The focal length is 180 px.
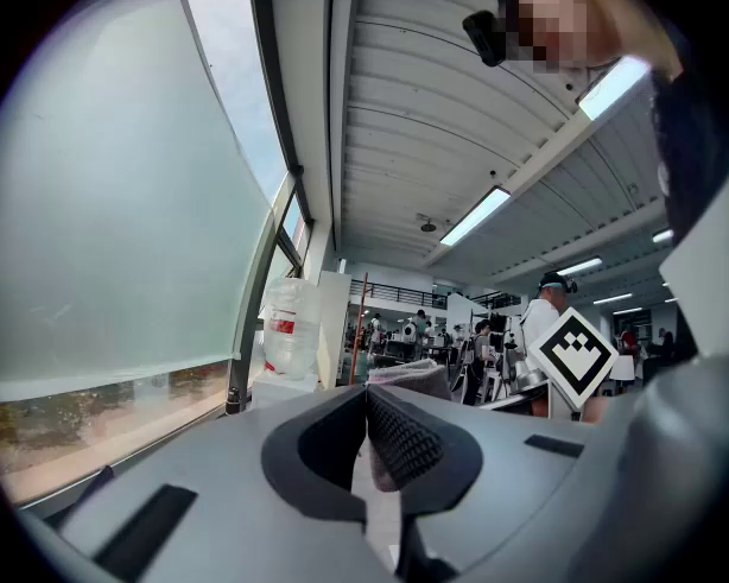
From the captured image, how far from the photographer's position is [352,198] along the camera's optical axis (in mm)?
2385

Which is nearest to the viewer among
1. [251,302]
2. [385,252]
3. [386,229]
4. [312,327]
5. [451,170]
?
[312,327]

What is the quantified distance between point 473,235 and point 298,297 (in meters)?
2.965

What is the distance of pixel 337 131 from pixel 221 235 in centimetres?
129.7

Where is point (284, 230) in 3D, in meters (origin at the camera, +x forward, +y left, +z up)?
(1.573, 0.756, 0.576)

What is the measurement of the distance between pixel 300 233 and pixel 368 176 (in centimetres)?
118.1

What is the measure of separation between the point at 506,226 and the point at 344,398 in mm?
3192

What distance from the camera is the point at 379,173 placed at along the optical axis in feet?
6.227

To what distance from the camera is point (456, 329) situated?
379.8cm

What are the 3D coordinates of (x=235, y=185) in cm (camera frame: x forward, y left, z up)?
(86.7, 78.1, 64.9)

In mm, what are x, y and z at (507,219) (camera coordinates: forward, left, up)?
(2074, -2034, 1043)

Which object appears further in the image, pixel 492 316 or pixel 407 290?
pixel 407 290

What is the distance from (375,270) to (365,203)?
2.057 meters

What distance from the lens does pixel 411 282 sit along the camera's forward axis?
4280 millimetres

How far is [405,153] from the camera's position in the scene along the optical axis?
1573 millimetres

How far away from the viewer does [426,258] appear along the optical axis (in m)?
3.607

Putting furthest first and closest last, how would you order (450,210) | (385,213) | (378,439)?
(385,213) > (450,210) > (378,439)

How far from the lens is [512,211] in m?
1.923

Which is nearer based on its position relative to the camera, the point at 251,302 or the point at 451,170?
the point at 251,302

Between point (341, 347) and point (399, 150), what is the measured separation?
2371 mm

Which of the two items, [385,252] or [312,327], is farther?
[385,252]

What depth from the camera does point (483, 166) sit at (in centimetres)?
146.7

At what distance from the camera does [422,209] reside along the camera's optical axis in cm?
237.2
